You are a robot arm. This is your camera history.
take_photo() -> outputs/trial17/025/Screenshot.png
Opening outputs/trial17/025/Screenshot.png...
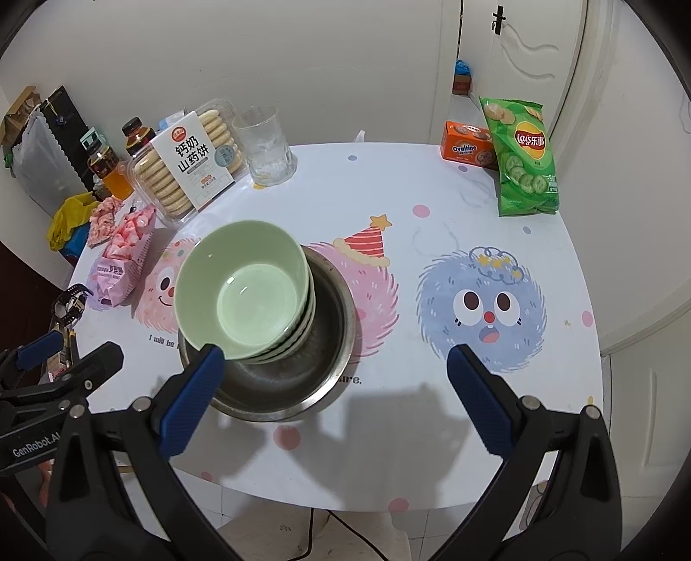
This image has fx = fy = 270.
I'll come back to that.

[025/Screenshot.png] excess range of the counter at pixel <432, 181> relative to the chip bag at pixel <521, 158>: 95 millimeters
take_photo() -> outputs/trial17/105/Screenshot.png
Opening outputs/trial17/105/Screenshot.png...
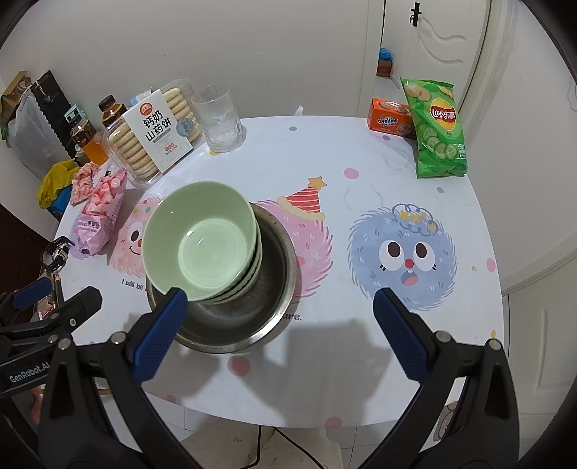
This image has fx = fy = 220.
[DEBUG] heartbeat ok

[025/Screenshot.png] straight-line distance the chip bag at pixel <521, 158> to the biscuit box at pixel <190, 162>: 500 millimeters
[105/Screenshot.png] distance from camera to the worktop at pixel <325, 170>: 358 millimeters
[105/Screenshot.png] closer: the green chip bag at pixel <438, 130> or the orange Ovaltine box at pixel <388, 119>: The green chip bag
